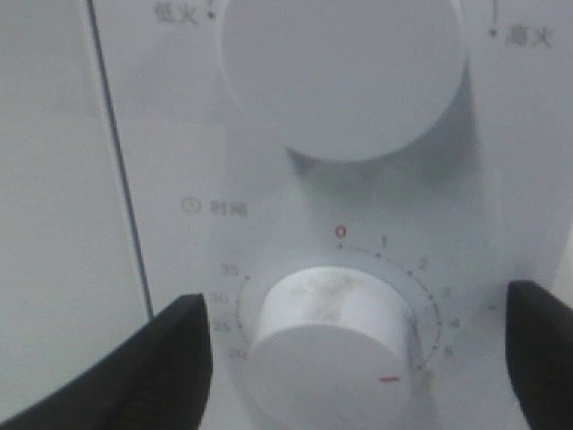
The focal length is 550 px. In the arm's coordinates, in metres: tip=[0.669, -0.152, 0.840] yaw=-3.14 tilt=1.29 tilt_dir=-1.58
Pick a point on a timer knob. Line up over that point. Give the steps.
Timer knob: at (331, 347)
Where the gripper would land: (353, 324)
Gap right in the image ≈ -0.005 m
Gap up in the image ≈ -0.007 m
Image right, in the arm's axes = (cos(yaw), sin(yaw)) = (cos(-3.14), sin(-3.14)) = (-1.000, -0.002)
Image up, in the arm's axes = (-sin(yaw), cos(yaw)) = (0.002, -1.000)
Move = gap right · image right + gap up · image up = -0.005 · (-1.000, -0.002) + (-0.007) · (0.002, -1.000) = (0.005, 0.007) m
Target = tip + move = (0.669, -0.152) + (0.005, 0.007) = (0.674, -0.145) m
Length of the move = √(0.005² + 0.007²) = 0.009 m
Lined up to begin with (within 0.02 m)? 0.009 < 0.02, so yes
